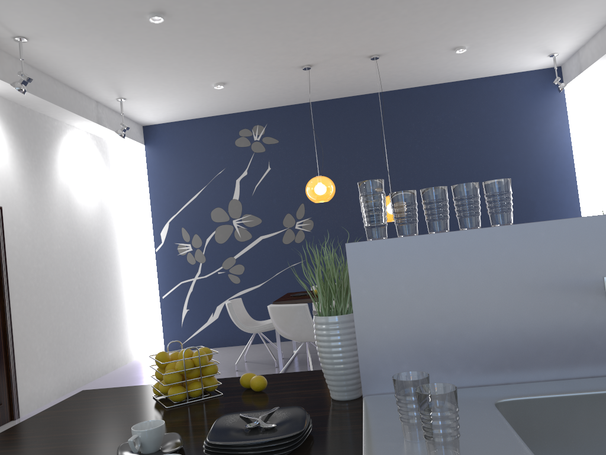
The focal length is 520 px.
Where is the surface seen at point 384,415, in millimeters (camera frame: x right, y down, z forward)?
(181, 417, 1165)

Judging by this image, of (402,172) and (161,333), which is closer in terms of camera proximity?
(402,172)

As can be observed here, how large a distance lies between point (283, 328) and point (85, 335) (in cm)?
280

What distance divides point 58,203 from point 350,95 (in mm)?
4230

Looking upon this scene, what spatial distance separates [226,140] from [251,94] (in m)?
1.06

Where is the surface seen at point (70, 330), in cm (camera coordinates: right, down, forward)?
(-270, 120, 610)

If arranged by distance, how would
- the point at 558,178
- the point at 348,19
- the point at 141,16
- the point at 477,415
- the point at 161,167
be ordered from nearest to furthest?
the point at 477,415 → the point at 141,16 → the point at 348,19 → the point at 558,178 → the point at 161,167

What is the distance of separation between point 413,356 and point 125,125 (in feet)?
20.3

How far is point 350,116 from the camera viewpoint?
777 cm

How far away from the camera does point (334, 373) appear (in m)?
1.50

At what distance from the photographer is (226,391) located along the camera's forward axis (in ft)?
5.76

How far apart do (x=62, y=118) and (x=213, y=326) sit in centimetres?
358

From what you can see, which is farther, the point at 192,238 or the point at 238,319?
the point at 192,238

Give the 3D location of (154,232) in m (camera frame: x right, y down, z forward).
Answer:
(-2.29, 0.08, 8.06)

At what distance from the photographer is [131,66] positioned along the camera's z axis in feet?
18.8

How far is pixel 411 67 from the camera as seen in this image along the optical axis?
6799 millimetres

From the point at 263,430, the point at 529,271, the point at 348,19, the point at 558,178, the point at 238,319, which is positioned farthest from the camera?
the point at 558,178

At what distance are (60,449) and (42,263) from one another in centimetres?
490

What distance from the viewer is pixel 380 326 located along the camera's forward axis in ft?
4.41

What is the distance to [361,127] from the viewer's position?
775 cm

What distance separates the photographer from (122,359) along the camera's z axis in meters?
7.26

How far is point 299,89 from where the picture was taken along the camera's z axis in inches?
282

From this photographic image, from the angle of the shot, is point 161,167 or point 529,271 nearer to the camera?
point 529,271
